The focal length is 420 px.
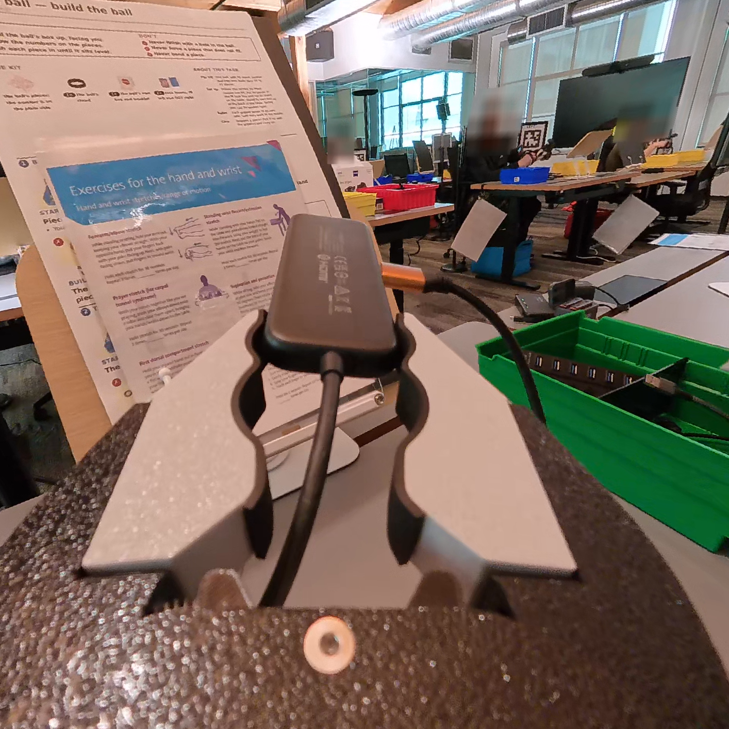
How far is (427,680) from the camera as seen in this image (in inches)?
1.90

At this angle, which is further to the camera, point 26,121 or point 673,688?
point 26,121

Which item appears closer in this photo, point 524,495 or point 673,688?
point 673,688

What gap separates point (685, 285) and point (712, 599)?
0.947 meters

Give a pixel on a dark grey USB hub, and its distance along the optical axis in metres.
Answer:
(325, 283), 0.139 metres

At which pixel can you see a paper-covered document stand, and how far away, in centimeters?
[138,186], 34.6 centimeters

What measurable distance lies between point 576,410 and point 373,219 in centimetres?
171.2

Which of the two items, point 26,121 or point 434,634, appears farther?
point 26,121

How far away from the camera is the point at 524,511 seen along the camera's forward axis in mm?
73

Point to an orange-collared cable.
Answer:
(401, 279)

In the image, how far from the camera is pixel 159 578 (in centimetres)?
5.9

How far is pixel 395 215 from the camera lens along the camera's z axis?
80.45 inches

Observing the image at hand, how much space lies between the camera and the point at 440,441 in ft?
0.282

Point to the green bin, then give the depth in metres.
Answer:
(641, 454), 0.403 metres

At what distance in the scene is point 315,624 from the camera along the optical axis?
0.052 m

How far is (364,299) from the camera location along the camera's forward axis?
0.135 metres

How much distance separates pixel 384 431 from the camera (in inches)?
21.87

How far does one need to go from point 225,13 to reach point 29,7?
188mm

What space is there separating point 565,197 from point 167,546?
144.29 inches

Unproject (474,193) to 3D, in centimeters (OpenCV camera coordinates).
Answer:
(93.9, -149.1, 368.1)

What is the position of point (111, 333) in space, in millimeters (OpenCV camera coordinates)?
(-206, -25, 321)
